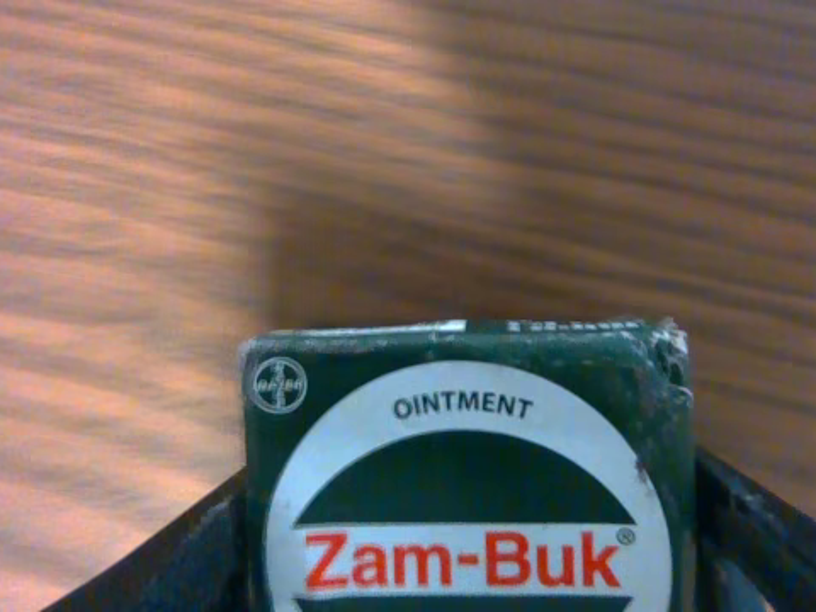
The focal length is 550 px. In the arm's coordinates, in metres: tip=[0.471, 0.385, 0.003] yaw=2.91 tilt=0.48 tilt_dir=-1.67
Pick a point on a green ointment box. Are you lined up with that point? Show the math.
Green ointment box: pixel (468, 424)
Going straight down, the gripper lands at: (459, 506)
Error right in the image ~ 0.003 m
Error up in the image ~ 0.018 m
Image right, in the arm's axes = (cos(yaw), sin(yaw)) = (cos(2.91), sin(2.91)) = (-0.973, 0.230)
Image up, in the arm's axes = (-sin(yaw), cos(yaw)) = (-0.230, -0.973)
Move = error right * image right + error up * image up = 0.003 * (-0.973, 0.230) + 0.018 * (-0.230, -0.973) = (-0.007, -0.017) m
Target = tip + move = (0.471, 0.385) + (-0.007, -0.017) = (0.464, 0.368) m
Distance to move = sqrt((-0.007)**2 + (-0.017)**2) = 0.018 m
Lined up (within 0.02 m)? 0.018 < 0.02, so yes
